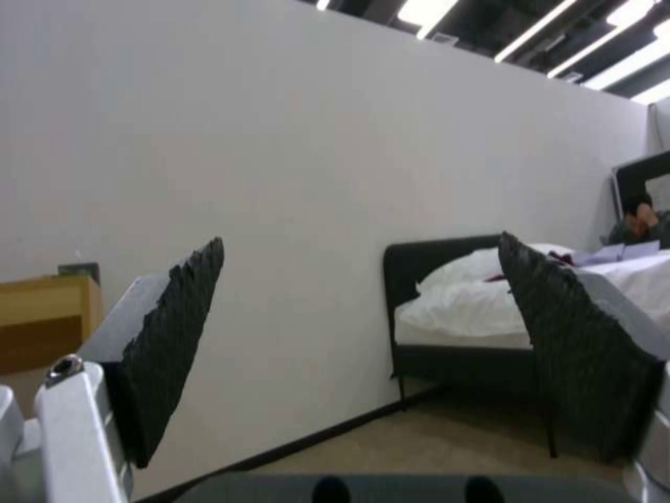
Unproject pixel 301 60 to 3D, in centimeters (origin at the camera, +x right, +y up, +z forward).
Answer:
(-21.1, 89.7, 211.8)

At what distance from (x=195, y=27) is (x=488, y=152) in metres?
2.244

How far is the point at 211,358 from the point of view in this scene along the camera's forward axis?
1.736m

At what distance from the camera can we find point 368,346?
2.145m

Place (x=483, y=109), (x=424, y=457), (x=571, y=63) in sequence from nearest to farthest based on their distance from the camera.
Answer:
(x=424, y=457) < (x=483, y=109) < (x=571, y=63)

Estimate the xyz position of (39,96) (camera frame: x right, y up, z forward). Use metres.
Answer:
(-1.310, 0.516, 1.496)

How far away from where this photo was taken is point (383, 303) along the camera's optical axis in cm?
221.7

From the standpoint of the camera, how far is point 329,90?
2182 mm

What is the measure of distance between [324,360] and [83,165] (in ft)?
4.632

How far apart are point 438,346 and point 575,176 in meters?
2.505

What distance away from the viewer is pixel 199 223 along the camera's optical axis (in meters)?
1.751

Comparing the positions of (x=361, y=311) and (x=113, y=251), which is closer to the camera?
(x=113, y=251)

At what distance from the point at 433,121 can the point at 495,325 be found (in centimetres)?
144.3

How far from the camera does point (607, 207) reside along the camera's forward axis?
3.532 metres

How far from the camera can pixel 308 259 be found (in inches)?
79.06

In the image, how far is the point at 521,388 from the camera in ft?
4.660

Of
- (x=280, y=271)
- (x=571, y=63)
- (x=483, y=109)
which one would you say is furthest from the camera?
(x=571, y=63)

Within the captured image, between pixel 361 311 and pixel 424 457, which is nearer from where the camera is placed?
pixel 424 457

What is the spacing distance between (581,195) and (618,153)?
89.3 centimetres

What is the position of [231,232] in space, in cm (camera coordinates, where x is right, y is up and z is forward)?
(-55.8, 8.1, 182.2)

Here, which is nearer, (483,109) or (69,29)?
(69,29)

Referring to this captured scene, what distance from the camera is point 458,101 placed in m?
2.691

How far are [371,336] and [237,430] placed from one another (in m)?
0.889
